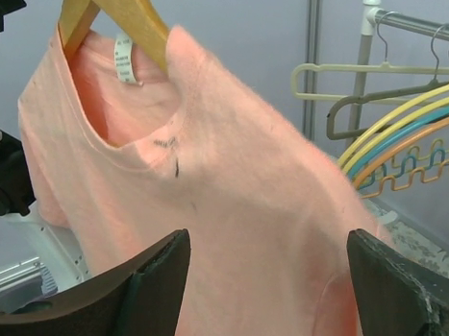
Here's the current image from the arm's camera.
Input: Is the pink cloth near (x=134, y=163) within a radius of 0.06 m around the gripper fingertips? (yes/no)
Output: no
